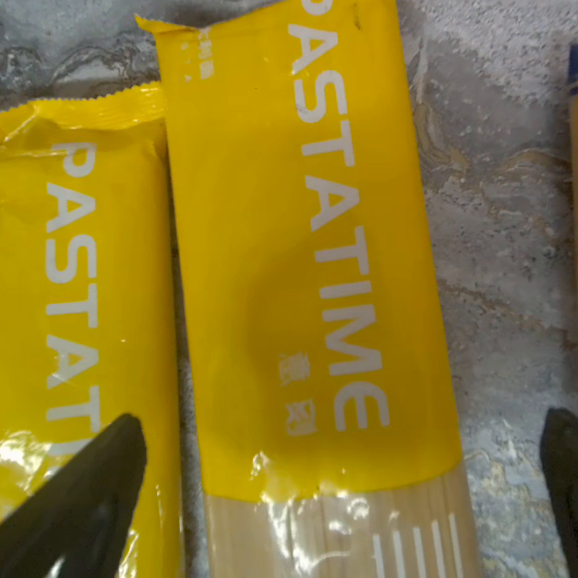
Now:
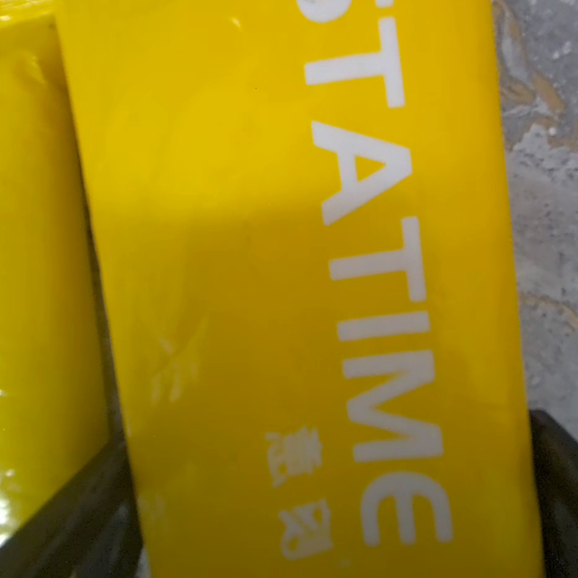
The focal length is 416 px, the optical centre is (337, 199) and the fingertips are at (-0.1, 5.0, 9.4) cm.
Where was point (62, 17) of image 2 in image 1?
[169, 122]
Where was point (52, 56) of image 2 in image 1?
[161, 141]
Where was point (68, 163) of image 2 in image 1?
[166, 202]
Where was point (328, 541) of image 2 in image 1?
[314, 426]
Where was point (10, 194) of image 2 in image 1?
[134, 219]
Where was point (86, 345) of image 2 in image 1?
[169, 316]
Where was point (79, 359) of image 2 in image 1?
[165, 323]
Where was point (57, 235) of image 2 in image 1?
[157, 245]
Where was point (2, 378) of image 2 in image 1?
[123, 330]
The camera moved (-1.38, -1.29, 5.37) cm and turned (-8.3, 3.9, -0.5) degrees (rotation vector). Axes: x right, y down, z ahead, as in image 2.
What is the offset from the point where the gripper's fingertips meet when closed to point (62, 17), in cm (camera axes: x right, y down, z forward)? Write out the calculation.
In image 1: (169, 122)
Lens distortion: small
Without the rotation = (169, 122) rotated by (8.3, -3.9, 0.5) degrees = (129, 52)
Shift in x = 129 − 62 = 67 px
Pixels from centre = 129 − 337 = -208 px
Depth = (focal length × move right − pixels from centre × move ahead) ÷ shift = (416 × (-1.38) − (-208) × 5.37) ÷ 67 = (-574.08 − (-1116.96)) ÷ 67 = 542.88 ÷ 67 = 8.1 cm
Right of the camera ≈ -5.4 cm
Down from the camera ≈ -3.3 cm
Offset = (right, down, depth) − fingertips = (-5.4, -3.3, 8.1) − (-0.1, 5.0, 9.4) = (-5.3, -8.3, -1.3) cm
Between the fingers? no
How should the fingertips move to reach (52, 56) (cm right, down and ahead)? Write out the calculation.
In image 1: (161, 141)
Lens distortion: small
Without the rotation = (161, 141) rotated by (8.3, -3.9, 0.5) degrees = (121, 73)
Shift in x = 121 − 52 = 69 px
Pixels from centre = 121 − 337 = -216 px
Depth = (focal length × move right − pixels from centre × move ahead) ÷ shift = (416 × (-1.38) − (-216) × 5.37) ÷ 69 = (-574.08 − (-1159.92)) ÷ 69 = 585.84 ÷ 69 = 8.5 cm
Right of the camera ≈ -5.8 cm
Down from the camera ≈ -2.7 cm
Offset = (right, down, depth) − fingertips = (-5.8, -2.7, 8.5) − (-0.1, 5.0, 9.4) = (-5.7, -7.7, -0.9) cm
Between the fingers? no
